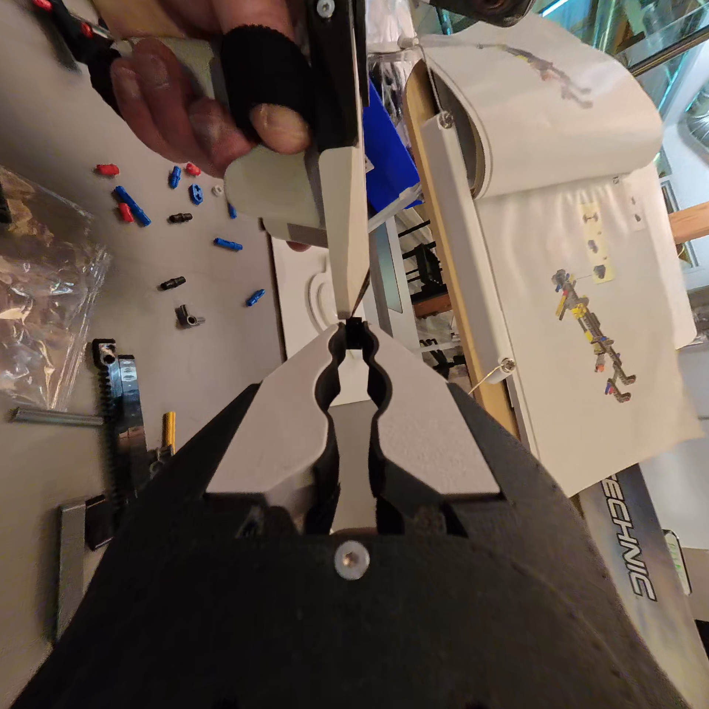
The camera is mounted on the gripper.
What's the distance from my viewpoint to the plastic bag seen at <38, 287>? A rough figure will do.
0.14 meters

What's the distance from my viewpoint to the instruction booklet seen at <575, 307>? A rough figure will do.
0.26 meters

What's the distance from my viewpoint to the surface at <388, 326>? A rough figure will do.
0.51 meters

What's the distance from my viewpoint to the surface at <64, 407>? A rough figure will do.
0.14 meters

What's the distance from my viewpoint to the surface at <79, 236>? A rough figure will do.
0.16 meters

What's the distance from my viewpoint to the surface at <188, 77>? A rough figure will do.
0.13 meters

